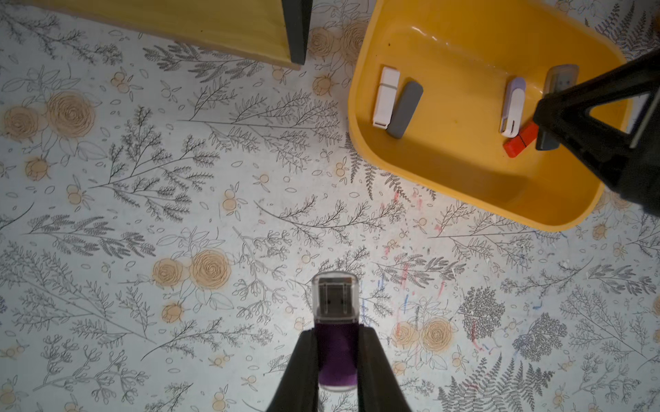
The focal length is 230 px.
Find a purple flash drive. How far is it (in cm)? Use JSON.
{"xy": [342, 335], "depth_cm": 7.7}
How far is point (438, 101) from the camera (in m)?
0.243
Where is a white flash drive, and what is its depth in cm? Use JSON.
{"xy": [388, 86], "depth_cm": 23.0}
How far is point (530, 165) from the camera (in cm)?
26.5
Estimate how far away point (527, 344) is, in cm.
29.0
